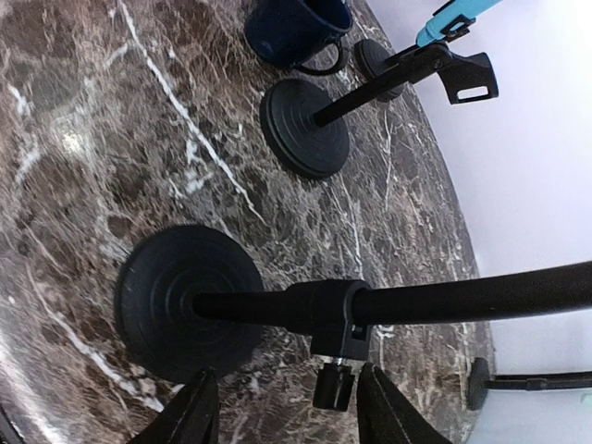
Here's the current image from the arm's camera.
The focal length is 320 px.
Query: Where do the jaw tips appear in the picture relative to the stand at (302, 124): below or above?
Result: below
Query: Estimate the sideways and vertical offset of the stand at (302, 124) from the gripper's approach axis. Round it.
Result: right: 1 centimetre / up: 5 centimetres
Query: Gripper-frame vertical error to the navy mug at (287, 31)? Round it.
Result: up: 14 centimetres
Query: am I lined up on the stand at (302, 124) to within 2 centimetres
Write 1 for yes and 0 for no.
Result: 0
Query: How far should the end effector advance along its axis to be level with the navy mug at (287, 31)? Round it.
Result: 26 centimetres
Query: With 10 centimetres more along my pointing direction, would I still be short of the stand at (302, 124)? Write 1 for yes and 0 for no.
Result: 1
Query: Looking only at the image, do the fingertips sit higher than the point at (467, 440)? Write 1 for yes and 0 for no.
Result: 1
